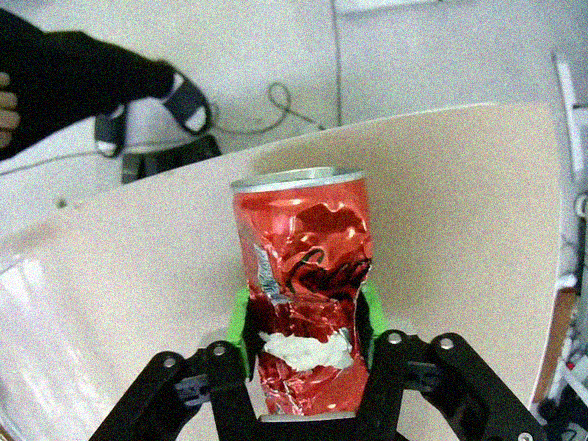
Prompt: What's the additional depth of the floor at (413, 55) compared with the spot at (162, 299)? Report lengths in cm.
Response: 72.2

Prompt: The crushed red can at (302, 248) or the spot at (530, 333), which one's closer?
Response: crushed red can at (302, 248)

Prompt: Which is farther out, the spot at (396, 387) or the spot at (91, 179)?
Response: spot at (91, 179)

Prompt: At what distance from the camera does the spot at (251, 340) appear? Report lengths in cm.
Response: 12.2

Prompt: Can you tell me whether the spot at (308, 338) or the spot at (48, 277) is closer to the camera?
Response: spot at (308, 338)

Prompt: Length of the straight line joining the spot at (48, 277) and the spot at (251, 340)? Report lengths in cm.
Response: 15.1

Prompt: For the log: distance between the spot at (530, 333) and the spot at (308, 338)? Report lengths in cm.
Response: 17.2

